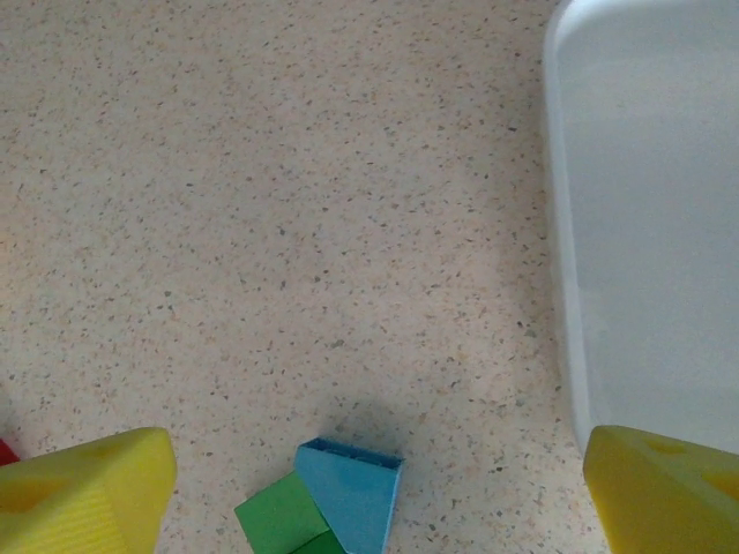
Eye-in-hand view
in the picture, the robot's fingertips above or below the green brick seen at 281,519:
above
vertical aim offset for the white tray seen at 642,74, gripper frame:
7cm up
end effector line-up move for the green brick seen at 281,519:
5cm to the left, 13cm down
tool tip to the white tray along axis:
21cm
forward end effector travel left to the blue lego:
7cm
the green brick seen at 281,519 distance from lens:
22cm
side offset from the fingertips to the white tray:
15cm to the right
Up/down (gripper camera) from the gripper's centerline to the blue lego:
down
